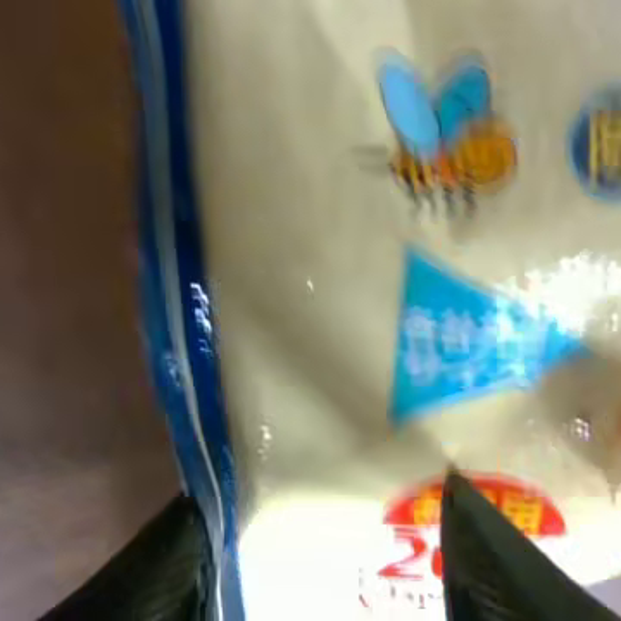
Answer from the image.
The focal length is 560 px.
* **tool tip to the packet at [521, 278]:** 0.057 m
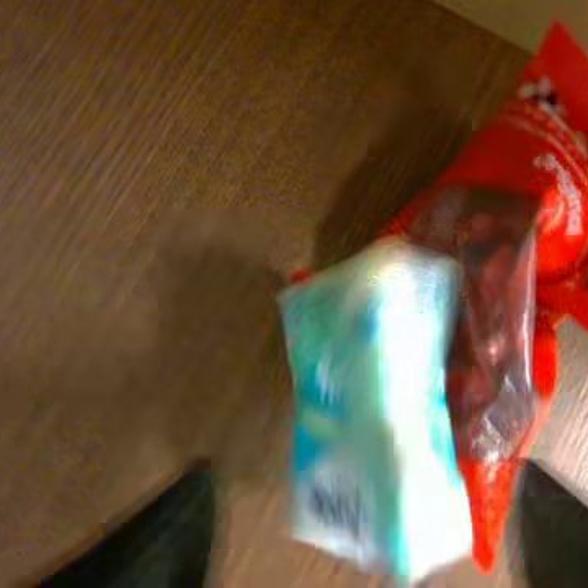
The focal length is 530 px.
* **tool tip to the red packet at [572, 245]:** 0.109 m
